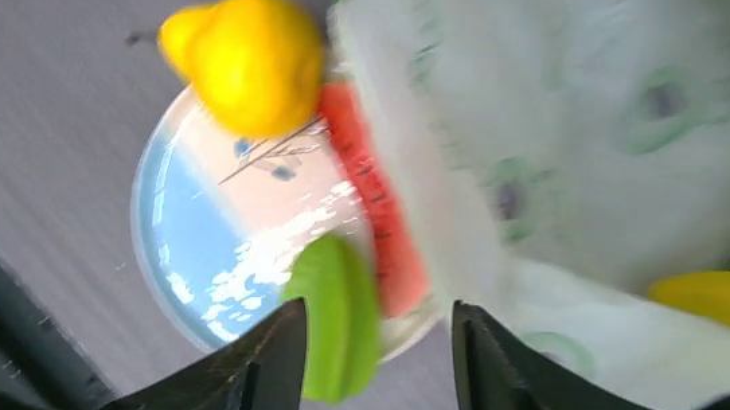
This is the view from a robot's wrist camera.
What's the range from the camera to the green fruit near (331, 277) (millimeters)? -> 295
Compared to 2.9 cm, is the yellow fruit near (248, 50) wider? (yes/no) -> Yes.
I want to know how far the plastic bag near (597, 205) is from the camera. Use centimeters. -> 34.1
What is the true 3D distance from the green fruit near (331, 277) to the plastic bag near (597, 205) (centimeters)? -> 17.9
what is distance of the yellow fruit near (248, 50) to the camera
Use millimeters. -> 259
